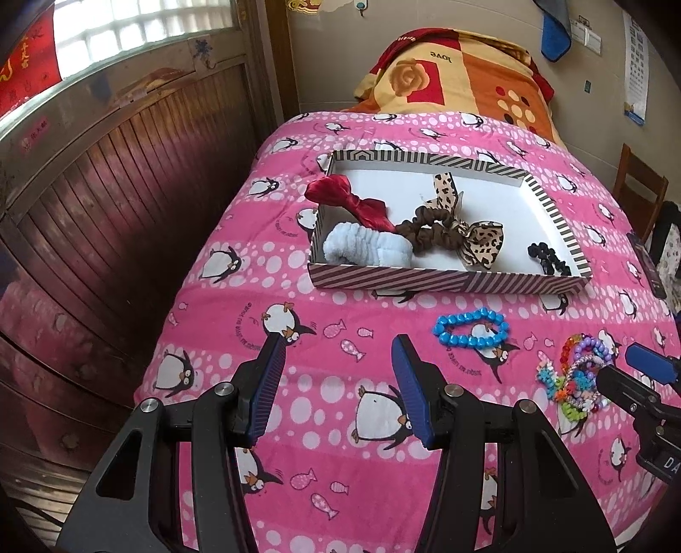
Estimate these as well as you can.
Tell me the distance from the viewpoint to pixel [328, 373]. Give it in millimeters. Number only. 204
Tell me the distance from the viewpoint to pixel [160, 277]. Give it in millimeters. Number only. 367
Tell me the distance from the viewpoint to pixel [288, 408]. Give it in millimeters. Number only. 187
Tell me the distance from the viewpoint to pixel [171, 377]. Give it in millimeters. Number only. 199
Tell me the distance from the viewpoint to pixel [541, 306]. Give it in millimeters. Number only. 224
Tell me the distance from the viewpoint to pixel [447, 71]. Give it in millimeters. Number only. 457
